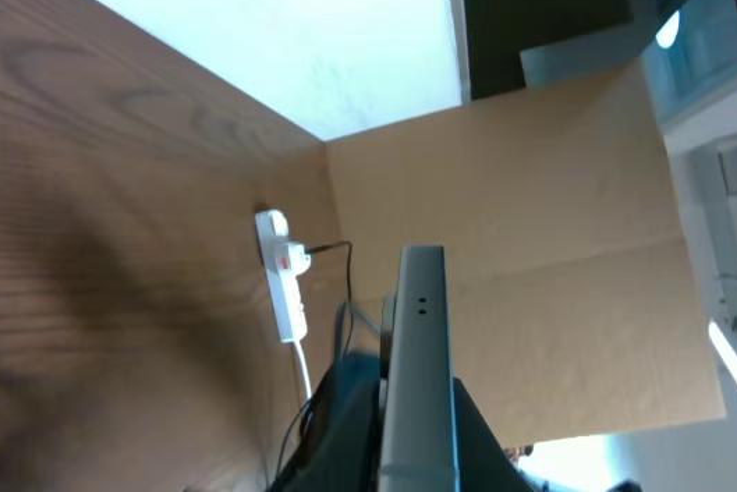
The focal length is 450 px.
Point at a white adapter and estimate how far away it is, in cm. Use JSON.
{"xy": [286, 257], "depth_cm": 69.7}
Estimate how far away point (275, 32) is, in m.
0.61
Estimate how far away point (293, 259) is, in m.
0.70
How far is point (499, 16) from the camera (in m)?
0.93
